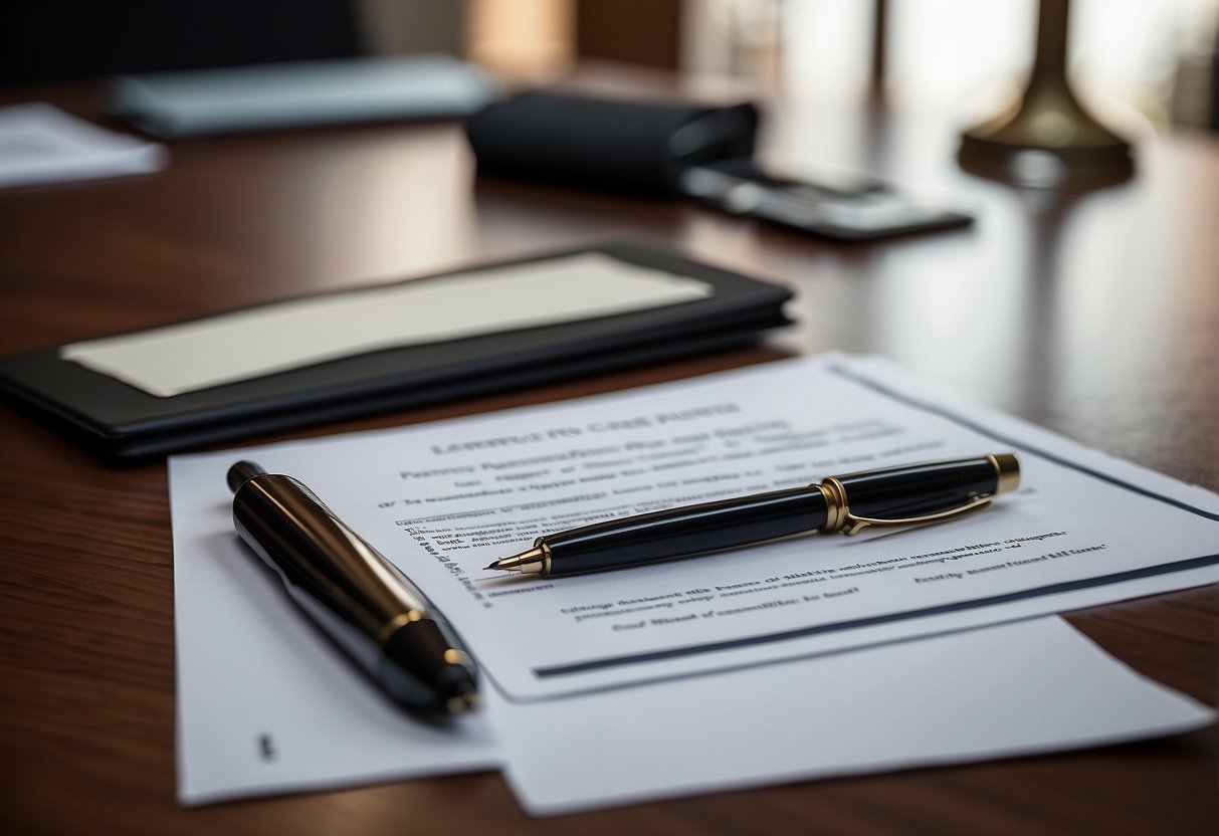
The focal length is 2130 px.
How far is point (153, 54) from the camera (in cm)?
141.0
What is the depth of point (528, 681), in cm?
48.8
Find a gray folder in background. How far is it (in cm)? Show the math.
Pixel: (298, 93)
Opposite edges: (109, 105), (492, 83)
Size in pixels = √((492 - 109)² + (105 - 83)²) = 384 px
Actual size ≈ 22.3 cm
Depth = focal length · actual size / size in pixels = 2130 · 22.3 / 384 = 123.7 cm
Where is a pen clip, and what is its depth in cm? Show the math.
Pixel: (926, 519)
Opposite edges: (837, 529), (989, 503)
Size in pixels = √((989 - 837)² + (529 - 503)²) = 154 px
Actual size ≈ 4.0 cm
Depth = focal length · actual size / size in pixels = 2130 · 4.0 / 154 = 55.3 cm
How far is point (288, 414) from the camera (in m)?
0.63
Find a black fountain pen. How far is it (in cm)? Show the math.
Pixel: (776, 515)
Opposite edges: (486, 567), (1017, 475)
Size in pixels = √((1017 - 486)² + (567 - 475)²) = 539 px
Actual size ≈ 13.7 cm
Depth = focal length · actual size / size in pixels = 2130 · 13.7 / 539 = 54.1 cm
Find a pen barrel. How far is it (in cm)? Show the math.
Pixel: (685, 532)
Opposite edges: (551, 556), (824, 504)
Size in pixels = √((824 - 551)² + (556 - 504)²) = 278 px
Actual size ≈ 7.0 cm
Depth = focal length · actual size / size in pixels = 2130 · 7.0 / 278 = 53.6 cm
